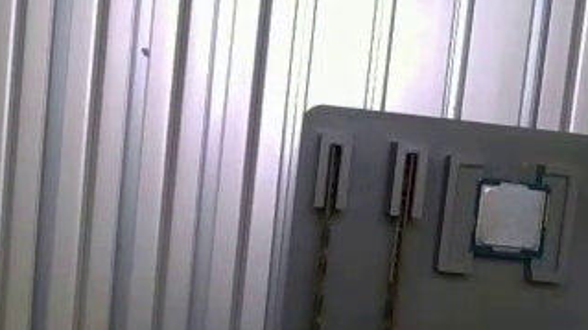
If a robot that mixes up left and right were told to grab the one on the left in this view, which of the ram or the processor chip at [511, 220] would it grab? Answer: the processor chip
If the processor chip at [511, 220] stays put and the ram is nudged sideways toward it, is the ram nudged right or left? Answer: right
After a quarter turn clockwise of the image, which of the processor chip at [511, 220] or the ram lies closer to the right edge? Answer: the processor chip
